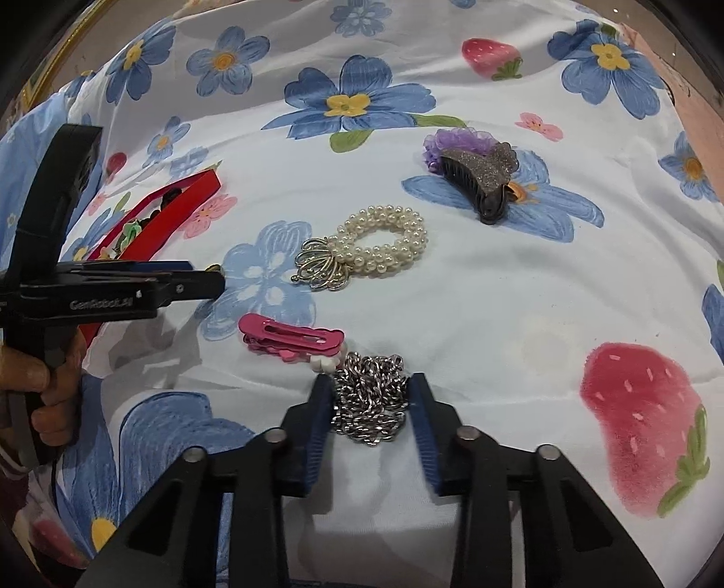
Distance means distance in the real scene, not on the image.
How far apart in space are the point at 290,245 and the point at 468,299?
0.414ft

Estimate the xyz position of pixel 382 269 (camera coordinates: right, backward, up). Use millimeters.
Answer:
(12, -161, 14)

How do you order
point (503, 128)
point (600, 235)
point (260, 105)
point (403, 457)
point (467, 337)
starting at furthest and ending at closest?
point (260, 105)
point (503, 128)
point (600, 235)
point (467, 337)
point (403, 457)

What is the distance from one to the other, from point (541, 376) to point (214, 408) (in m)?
0.15

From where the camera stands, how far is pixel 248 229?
220 mm

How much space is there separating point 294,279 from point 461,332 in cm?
10.4

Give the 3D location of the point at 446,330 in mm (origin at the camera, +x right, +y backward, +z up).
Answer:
(41, -130, -17)

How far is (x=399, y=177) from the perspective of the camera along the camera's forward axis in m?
0.23

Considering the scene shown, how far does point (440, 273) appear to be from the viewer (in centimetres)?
15.5

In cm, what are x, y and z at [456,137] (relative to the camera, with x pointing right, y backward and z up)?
(9.0, -23.0, 15.4)

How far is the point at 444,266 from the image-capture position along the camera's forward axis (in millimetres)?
157

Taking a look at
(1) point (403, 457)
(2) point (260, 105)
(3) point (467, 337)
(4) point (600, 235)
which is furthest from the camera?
(2) point (260, 105)

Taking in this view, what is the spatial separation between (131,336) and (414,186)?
0.852ft

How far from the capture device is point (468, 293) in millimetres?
143

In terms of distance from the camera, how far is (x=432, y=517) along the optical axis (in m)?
0.07

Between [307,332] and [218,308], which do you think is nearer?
[307,332]

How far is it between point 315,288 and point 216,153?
0.40 meters

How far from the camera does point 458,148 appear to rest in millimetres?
215

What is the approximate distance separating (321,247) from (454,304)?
0.310ft

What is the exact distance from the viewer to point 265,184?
26.9 cm

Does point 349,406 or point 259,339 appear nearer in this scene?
point 349,406

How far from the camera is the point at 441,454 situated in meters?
0.07

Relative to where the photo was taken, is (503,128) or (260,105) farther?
(260,105)
